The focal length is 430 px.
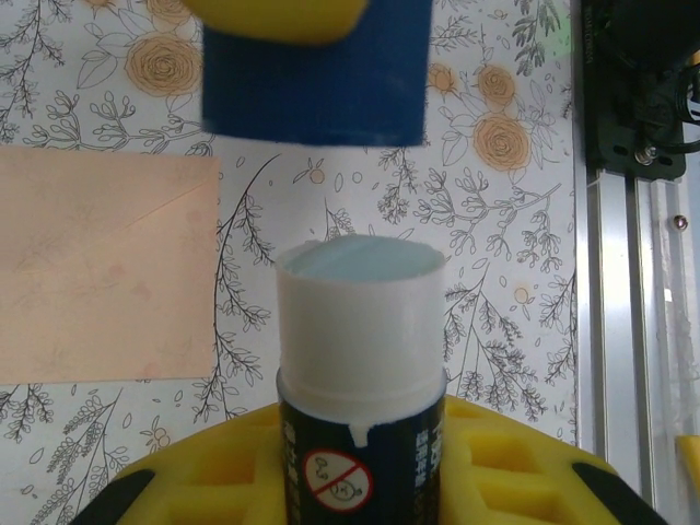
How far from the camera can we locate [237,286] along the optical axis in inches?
8.44

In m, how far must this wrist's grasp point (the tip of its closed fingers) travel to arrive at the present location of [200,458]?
0.04

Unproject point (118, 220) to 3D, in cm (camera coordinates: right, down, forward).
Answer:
(-11.5, -2.1, 20.7)

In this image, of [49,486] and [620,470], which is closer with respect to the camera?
[49,486]

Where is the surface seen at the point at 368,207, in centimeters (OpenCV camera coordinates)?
(0.8, -3.1, 23.8)

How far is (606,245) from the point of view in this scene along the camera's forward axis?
267 mm

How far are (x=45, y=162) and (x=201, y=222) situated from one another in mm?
79

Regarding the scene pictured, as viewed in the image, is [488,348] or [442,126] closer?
[488,348]

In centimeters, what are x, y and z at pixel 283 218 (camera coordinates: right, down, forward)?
(-3.7, -2.4, 22.7)

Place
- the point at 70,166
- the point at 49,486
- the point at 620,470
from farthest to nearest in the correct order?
the point at 620,470 > the point at 70,166 > the point at 49,486

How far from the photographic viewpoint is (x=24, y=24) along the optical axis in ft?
0.72

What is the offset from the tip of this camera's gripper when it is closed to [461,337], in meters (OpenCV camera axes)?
(0.057, 0.006, 0.140)

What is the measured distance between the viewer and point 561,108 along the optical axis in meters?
0.28

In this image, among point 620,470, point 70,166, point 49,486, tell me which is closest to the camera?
point 49,486

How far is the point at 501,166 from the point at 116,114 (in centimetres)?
22.0

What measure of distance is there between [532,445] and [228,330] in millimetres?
167

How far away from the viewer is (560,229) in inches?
10.34

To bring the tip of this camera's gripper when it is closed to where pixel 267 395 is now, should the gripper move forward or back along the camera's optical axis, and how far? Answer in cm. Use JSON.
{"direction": "forward", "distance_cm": 11.3}

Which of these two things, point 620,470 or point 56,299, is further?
point 620,470

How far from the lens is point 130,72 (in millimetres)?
226

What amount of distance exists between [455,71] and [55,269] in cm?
25.1

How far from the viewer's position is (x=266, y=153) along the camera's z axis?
0.23 m

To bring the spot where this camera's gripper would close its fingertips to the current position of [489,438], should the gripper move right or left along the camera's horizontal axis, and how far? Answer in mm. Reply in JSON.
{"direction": "right", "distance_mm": 21}

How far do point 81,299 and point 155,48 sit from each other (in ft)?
0.46

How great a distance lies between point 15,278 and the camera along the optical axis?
19.2 cm

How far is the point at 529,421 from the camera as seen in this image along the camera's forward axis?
232 millimetres

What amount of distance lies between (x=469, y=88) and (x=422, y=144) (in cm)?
5.5
